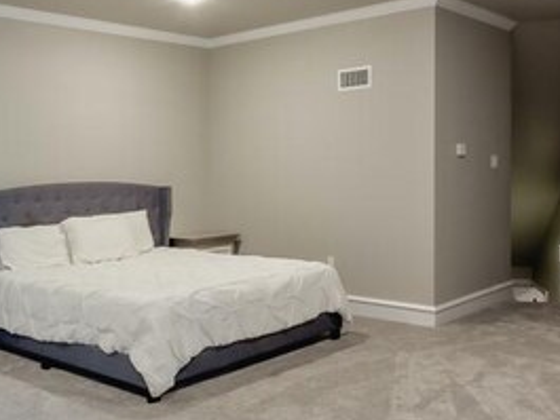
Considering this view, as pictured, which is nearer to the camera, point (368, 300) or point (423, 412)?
point (423, 412)

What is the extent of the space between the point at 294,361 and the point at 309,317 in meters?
0.37

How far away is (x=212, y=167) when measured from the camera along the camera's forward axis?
23.8 ft

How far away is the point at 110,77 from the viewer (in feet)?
20.4

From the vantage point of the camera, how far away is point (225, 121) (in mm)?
7089

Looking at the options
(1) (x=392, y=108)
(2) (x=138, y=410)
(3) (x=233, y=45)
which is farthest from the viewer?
(3) (x=233, y=45)

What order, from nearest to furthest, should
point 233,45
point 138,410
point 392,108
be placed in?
1. point 138,410
2. point 392,108
3. point 233,45

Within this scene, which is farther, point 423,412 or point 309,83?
point 309,83

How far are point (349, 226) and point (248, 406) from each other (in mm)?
2673

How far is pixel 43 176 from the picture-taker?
5689 millimetres

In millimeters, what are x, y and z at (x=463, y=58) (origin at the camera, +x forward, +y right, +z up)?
(6063, 1491, 1260)

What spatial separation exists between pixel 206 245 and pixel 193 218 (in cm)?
64

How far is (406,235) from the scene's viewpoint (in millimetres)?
5863

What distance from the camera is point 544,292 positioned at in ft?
31.6

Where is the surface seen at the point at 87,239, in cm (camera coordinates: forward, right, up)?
(541, -149, -23)

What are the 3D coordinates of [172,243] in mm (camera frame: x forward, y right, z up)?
(6528, -1005, -308)

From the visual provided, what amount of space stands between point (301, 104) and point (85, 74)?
1934mm

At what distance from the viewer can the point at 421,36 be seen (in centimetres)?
569

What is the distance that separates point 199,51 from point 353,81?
1.81 m

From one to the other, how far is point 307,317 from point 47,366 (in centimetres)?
174

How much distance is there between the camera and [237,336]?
14.3ft

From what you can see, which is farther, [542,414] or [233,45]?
[233,45]

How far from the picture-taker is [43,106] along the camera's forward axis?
5.67 m
